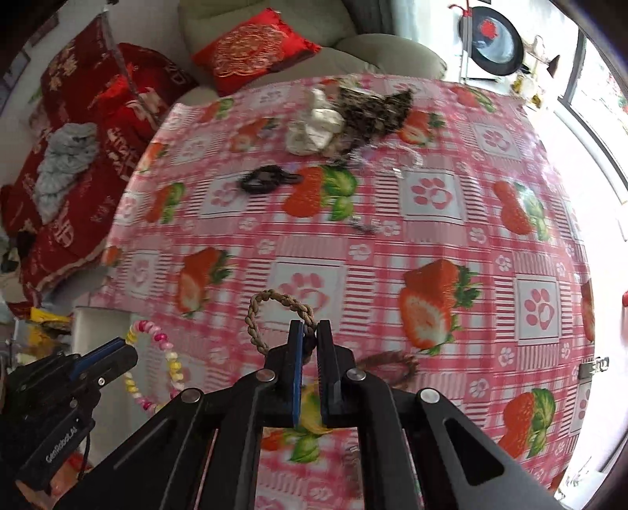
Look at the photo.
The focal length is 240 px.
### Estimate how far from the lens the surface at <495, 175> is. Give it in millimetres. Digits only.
220

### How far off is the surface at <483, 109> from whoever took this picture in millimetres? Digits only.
260

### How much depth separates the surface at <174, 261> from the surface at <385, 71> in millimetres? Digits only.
187

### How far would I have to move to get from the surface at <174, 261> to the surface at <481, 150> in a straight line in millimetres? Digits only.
444

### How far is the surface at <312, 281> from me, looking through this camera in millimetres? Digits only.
232

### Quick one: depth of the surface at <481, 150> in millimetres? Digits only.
236

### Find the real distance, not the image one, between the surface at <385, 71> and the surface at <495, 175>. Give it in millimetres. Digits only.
491

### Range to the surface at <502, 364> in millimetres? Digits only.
156

